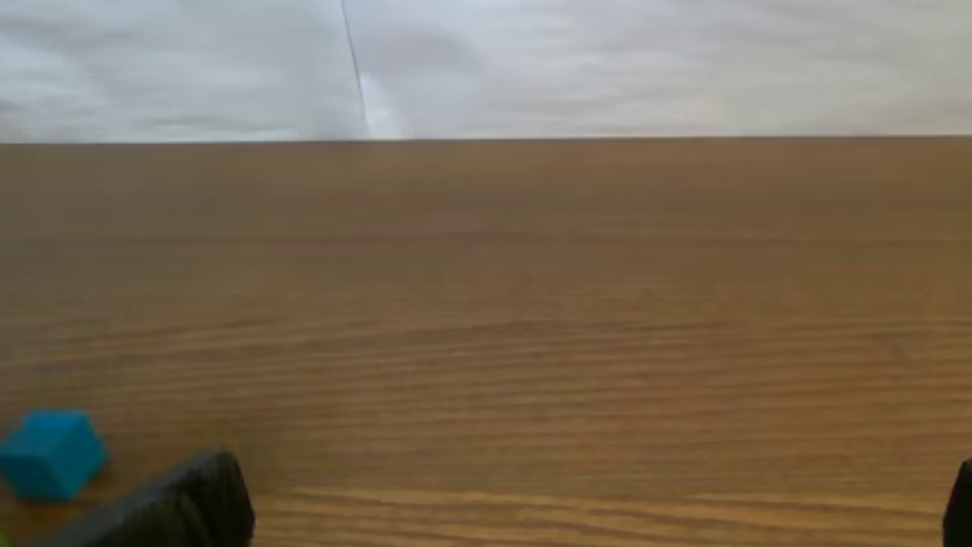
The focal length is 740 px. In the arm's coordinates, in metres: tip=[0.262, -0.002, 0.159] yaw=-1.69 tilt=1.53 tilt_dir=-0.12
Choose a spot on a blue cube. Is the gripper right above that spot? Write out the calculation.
Blue cube: pixel (50, 451)
Going straight down, the gripper lands: below the image
Offset right in the image ≈ -0.238 m
Offset up in the image ≈ 0.154 m
Image right, in the arm's axes = (cos(yaw), sin(yaw)) = (cos(-1.69), sin(-1.69)) = (-0.119, -0.993)
Image up, in the arm's axes = (-sin(yaw), cos(yaw)) = (0.993, -0.119)
Move = offset right × image right + offset up × image up = -0.238 × (-0.119, -0.993) + 0.154 × (0.993, -0.119) = (0.181, 0.218) m
Goal = tip + move = (0.262, -0.002) + (0.181, 0.218) = (0.443, 0.216) m
Length of the move = √(0.181² + 0.218²) = 0.283 m
Lined up (within 0.02 m)? 0.283 ≥ 0.02, so no
